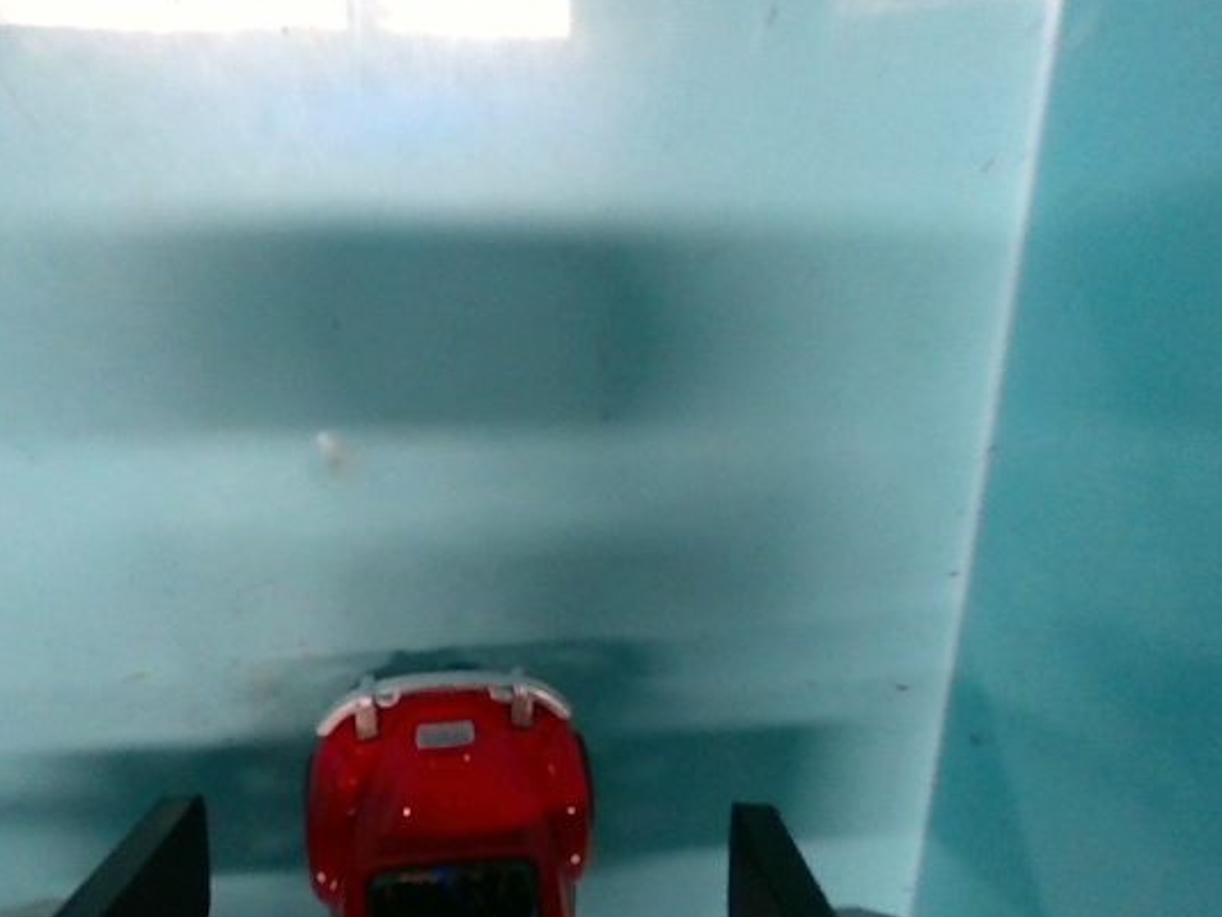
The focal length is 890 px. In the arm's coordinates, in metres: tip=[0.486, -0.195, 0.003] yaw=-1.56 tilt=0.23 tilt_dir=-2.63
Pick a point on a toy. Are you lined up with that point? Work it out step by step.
Toy: pixel (450, 776)
Spot straight below the gripper: (476, 826)
Offset right in the picture: about -0.005 m
Offset up in the picture: about 0.027 m
Picture right, in the arm's axes = (cos(yaw), sin(yaw)) = (cos(-1.56), sin(-1.56)) = (0.011, -1.000)
Picture up, in the arm's axes = (-sin(yaw), cos(yaw)) = (1.000, 0.011)
Move = offset right * picture right + offset up * picture up = -0.005 * (0.011, -1.000) + 0.027 * (1.000, 0.011) = (0.027, 0.005) m
Goal = tip + move = (0.486, -0.195) + (0.027, 0.005) = (0.513, -0.190) m
Distance to move = sqrt(0.027^2 + 0.005^2) = 0.027 m
Lined up (within 0.02 m)? 0.027 >= 0.02, so no
